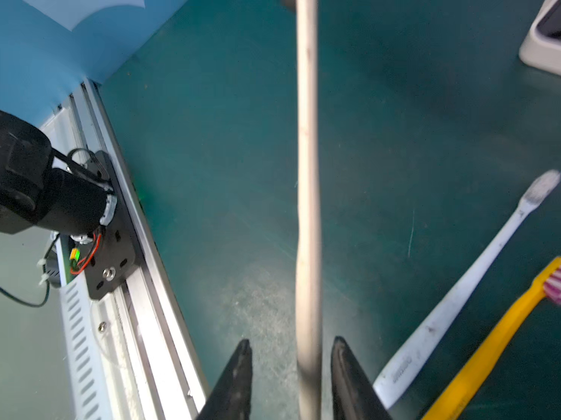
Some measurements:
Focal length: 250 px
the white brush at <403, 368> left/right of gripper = right
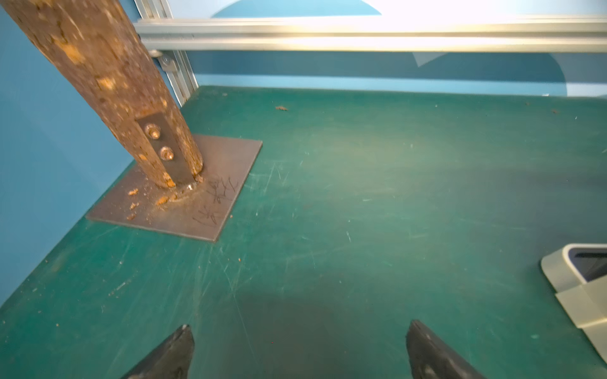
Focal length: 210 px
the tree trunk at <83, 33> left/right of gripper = left
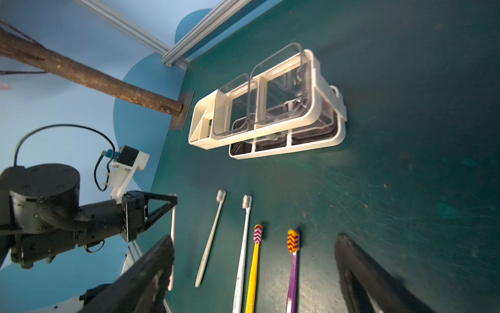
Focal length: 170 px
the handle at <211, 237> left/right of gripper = left
